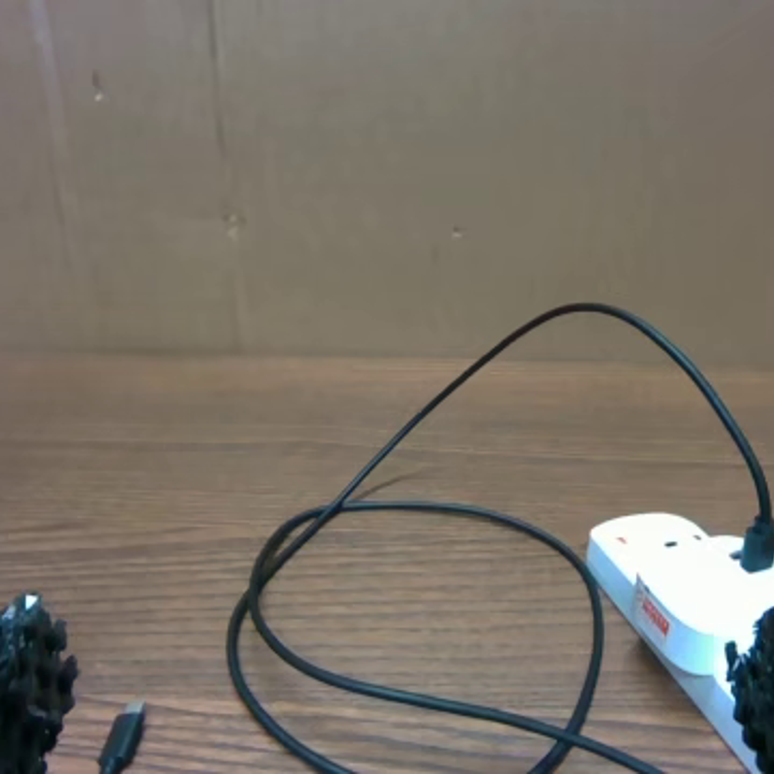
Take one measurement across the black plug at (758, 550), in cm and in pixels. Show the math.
Actual span ≈ 2.2 cm
Endpoints: (754, 570), (766, 520)
Apparent span = √((766 - 754)² + (570 - 520)²) = 51 px
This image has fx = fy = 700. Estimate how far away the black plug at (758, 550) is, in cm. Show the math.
Depth = focal length × actual span / apparent span = 700 × 2.2 / 51 = 30.2 cm
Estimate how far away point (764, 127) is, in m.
0.55
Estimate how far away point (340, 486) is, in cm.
44.8
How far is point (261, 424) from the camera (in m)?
0.52
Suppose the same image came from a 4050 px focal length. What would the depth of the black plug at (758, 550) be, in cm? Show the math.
Depth = focal length × actual span / apparent span = 4050 × 2.2 / 51 = 174.7 cm
